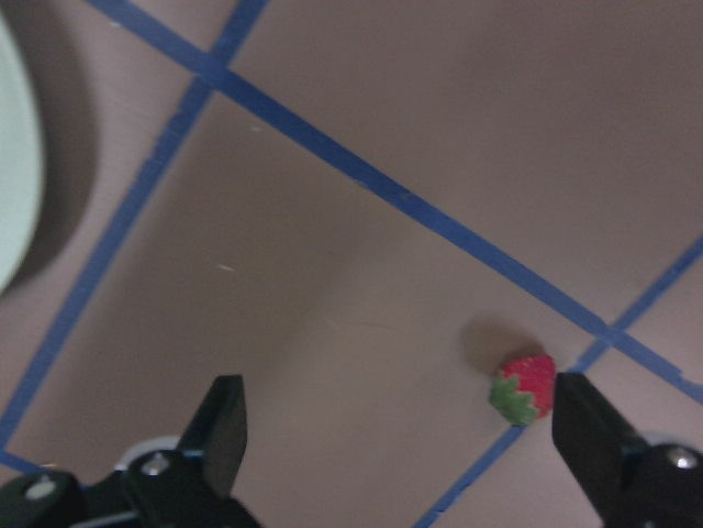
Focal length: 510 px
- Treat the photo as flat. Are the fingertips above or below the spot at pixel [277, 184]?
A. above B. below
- B. below
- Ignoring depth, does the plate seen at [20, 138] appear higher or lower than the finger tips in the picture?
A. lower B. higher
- B. higher
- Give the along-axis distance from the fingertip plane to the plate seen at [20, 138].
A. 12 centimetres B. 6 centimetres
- B. 6 centimetres
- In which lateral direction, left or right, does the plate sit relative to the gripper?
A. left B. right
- A. left
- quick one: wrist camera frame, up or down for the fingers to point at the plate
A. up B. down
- A. up
